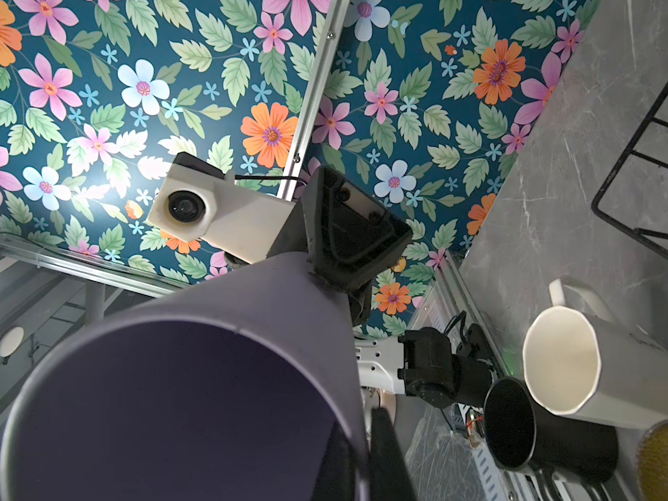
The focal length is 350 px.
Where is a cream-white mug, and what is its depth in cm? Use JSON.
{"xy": [602, 374], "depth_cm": 25.5}
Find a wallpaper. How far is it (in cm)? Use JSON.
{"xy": [156, 33], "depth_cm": 60.3}
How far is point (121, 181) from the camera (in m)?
0.71
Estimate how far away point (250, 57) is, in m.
0.62
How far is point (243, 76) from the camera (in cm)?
63.7
